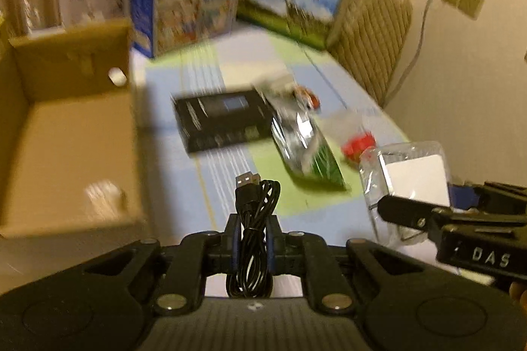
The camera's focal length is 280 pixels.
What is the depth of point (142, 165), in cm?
34.7
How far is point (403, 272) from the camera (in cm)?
7.3
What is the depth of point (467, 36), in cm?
67.4
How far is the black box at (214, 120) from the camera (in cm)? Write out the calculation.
True span ~ 13.3 cm
Edges: (178, 126), (272, 111)
Span in pixels = sqrt((272 - 178)**2 + (126 - 111)**2) = 95 px
Depth = focal length * true span / span in pixels = 280 * 13.3 / 95 = 39.2 cm
